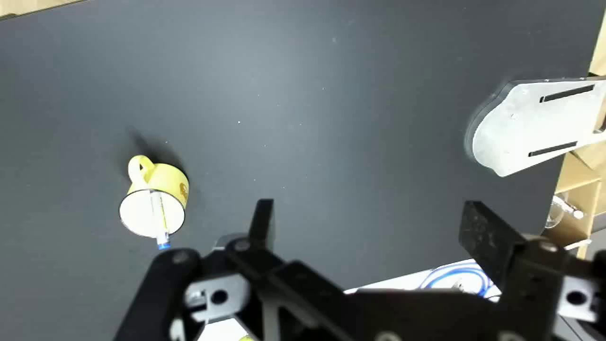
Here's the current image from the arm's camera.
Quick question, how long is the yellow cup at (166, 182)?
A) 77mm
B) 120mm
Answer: B)
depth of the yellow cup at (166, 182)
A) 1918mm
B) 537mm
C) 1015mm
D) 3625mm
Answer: B)
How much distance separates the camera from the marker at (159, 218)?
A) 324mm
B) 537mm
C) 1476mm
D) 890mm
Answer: B)
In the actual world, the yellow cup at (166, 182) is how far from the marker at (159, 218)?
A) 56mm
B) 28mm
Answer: A)
